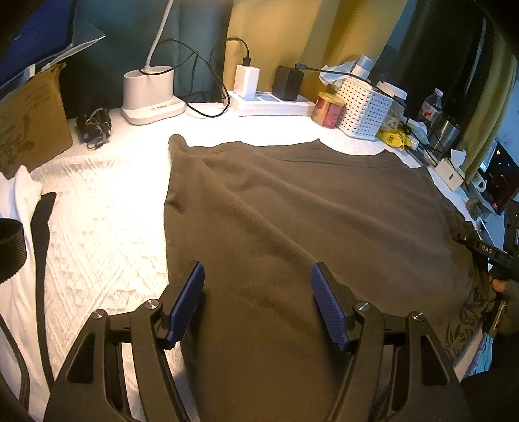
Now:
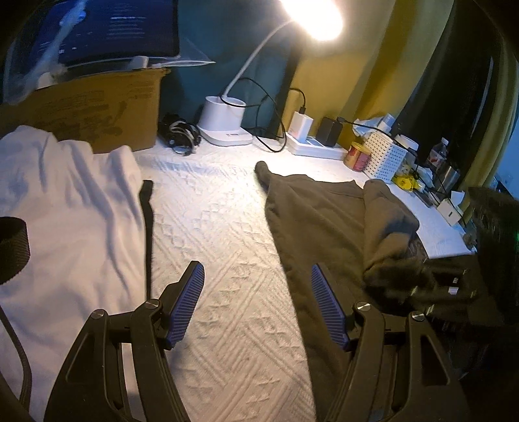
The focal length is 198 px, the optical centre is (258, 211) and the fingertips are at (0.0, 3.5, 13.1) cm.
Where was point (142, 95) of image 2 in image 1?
[40, 101]
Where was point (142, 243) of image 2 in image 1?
[32, 273]
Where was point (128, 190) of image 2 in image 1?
[20, 216]
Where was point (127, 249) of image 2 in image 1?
[21, 281]
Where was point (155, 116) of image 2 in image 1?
[63, 116]
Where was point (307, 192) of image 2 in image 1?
[235, 166]
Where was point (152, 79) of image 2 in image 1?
[45, 81]
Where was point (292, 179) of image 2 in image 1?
[220, 149]
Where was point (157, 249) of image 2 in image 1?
[49, 275]
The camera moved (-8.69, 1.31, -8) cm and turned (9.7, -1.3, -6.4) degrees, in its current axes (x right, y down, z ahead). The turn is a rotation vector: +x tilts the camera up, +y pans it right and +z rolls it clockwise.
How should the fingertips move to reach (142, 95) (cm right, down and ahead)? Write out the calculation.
In image 1: (40, 101)
Lens distortion: too large to triangulate
Depth by eye ≈ 19.8 cm
Right of the camera ≈ -15.6 cm
Down from the camera ≈ -15.6 cm
Offset = (right, down, depth) − fingertips = (-15.6, -15.6, 19.8) − (0.0, 3.5, 13.1) = (-15.6, -19.1, 6.7) cm
Is that point where the fingertips would close? no
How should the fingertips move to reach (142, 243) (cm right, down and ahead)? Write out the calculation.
In image 1: (32, 273)
Lens distortion: too large to triangulate
Depth by eye ≈ 14.4 cm
Right of the camera ≈ -9.7 cm
Down from the camera ≈ 2.7 cm
Offset = (right, down, depth) − fingertips = (-9.7, 2.7, 14.4) − (0.0, 3.5, 13.1) = (-9.7, -0.8, 1.3) cm
Is that point where the fingertips would close? no
